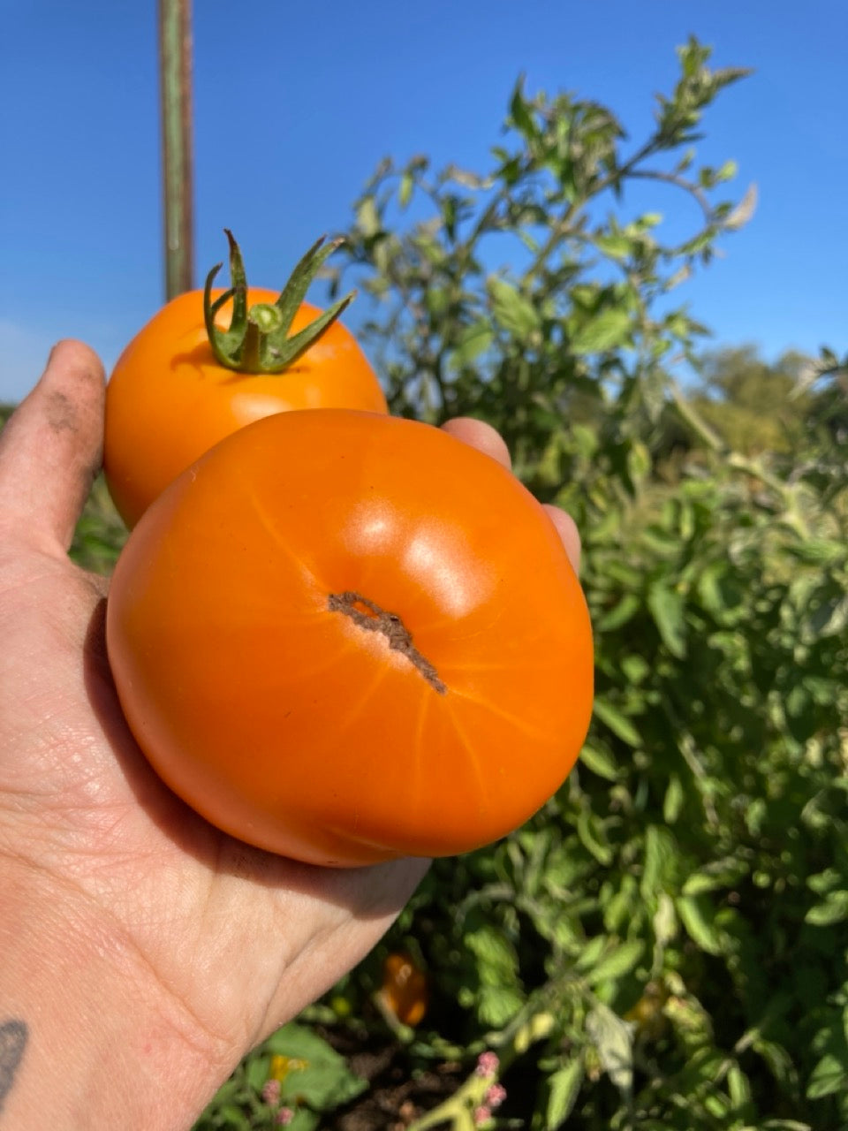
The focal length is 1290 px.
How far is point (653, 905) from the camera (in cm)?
38.3
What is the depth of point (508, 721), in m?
0.25
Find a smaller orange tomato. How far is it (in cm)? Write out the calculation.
Position in the image: (223, 378)
Edges: (105, 444), (352, 297)
Size in the image = √((352 − 105)² + (444 − 297)²) = 287 px
Actual size ≈ 6.9 cm
Distance from the camera = focal length × actual size ÷ size in the image = 1290 × 6.9 ÷ 287 = 31.0 cm
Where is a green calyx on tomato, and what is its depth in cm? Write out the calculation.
Position in the image: (265, 318)
Edges: (215, 354), (342, 241)
Size in the image = √((342 − 215)² + (354 − 241)²) = 170 px
Actual size ≈ 4.0 cm
Distance from the camera = focal length × actual size ÷ size in the image = 1290 × 4.0 ÷ 170 = 30.4 cm
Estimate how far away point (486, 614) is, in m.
0.25
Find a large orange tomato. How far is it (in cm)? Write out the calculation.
Position in the image: (352, 641)
Edges: (124, 549), (582, 735)
Size in the image = √((582 − 124)² + (735 − 549)²) = 494 px
Actual size ≈ 9.6 cm
Distance from the camera = focal length × actual size ÷ size in the image = 1290 × 9.6 ÷ 494 = 25.1 cm
